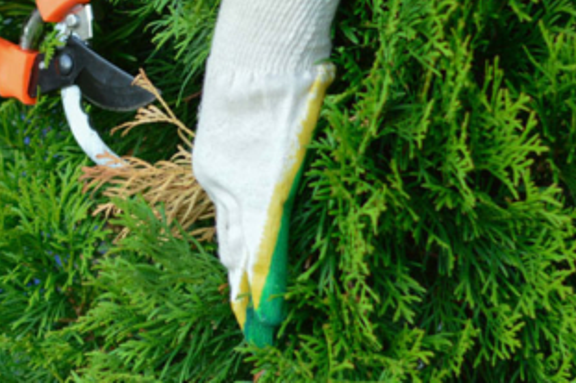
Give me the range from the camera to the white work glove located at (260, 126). 86.1 centimetres
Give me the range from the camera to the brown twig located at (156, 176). 95.0 centimetres
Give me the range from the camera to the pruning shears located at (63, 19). 98.0 centimetres
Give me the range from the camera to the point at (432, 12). 80.8 centimetres
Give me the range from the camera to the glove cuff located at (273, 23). 83.4 centimetres
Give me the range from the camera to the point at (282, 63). 84.3 centimetres
